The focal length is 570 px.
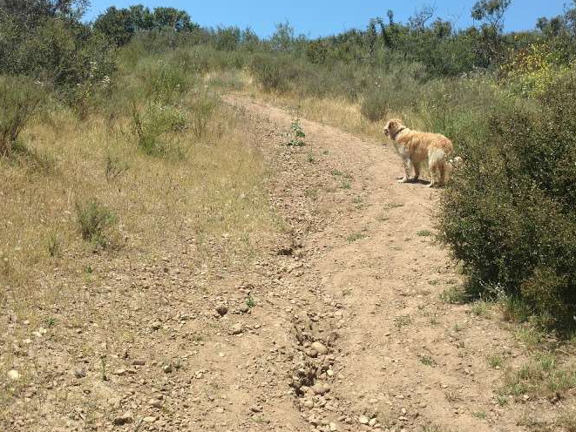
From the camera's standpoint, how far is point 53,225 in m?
6.42

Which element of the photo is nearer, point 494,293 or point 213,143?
point 494,293

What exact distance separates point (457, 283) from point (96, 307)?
3.68m

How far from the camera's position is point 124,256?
6.40m

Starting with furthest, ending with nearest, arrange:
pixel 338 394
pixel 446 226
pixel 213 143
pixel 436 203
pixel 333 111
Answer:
pixel 333 111 > pixel 213 143 > pixel 436 203 > pixel 446 226 > pixel 338 394

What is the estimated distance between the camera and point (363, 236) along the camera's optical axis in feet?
26.1

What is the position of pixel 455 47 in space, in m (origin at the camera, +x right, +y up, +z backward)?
(5.96, 6.01, -20.24)

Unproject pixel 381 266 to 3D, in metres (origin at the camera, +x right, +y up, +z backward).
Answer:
(1.12, -0.61, -6.87)

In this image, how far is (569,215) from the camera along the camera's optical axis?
495 cm

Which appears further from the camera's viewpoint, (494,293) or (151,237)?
(151,237)

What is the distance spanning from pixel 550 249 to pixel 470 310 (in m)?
1.01

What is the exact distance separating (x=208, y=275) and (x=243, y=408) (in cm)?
231

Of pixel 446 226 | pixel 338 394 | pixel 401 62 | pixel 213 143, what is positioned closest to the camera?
pixel 338 394

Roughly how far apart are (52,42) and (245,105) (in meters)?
5.75

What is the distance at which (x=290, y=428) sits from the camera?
14.0 feet

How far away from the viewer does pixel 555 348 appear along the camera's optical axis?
4635 millimetres

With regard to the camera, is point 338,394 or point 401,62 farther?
point 401,62

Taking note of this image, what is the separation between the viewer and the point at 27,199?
6811 millimetres

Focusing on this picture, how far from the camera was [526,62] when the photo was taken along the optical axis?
1571 centimetres

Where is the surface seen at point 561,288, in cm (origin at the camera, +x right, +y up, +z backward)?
(226, -60, -473)

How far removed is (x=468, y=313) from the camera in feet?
17.9

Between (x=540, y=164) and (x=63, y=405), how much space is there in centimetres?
476

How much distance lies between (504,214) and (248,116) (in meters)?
9.58
